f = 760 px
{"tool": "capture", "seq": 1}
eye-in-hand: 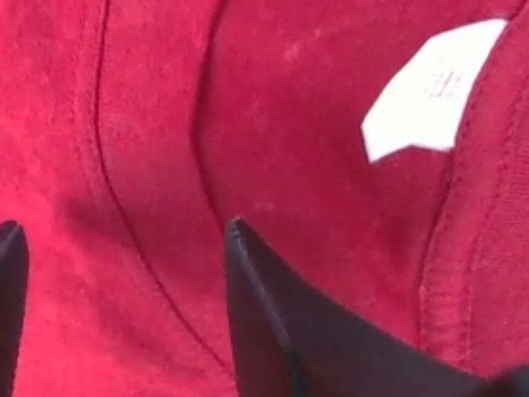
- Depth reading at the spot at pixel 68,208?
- about 6.4 in
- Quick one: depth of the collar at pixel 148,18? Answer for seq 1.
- about 5.5 in
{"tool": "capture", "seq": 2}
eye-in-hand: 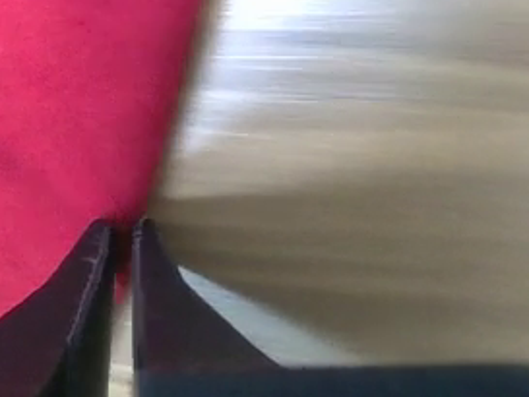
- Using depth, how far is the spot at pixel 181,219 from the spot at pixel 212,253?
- about 0.3 in
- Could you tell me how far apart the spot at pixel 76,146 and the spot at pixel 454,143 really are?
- about 2.8 in
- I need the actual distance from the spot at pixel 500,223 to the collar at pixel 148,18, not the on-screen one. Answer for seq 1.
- about 3.1 in
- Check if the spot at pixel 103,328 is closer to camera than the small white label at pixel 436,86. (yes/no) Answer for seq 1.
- no
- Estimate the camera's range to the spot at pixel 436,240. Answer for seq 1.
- about 6.3 in
